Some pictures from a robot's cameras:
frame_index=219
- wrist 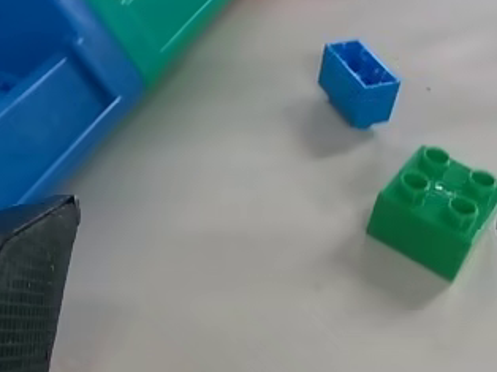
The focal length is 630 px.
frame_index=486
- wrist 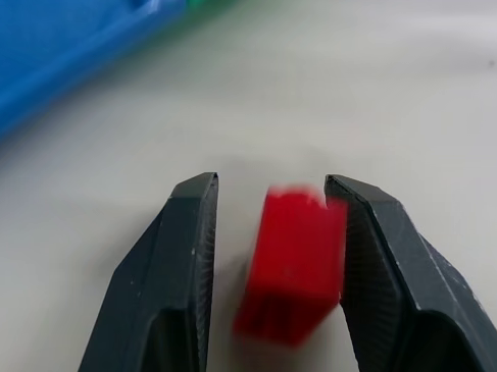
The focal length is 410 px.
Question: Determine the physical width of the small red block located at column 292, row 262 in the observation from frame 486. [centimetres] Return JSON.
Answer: {"result_cm": 1.6}

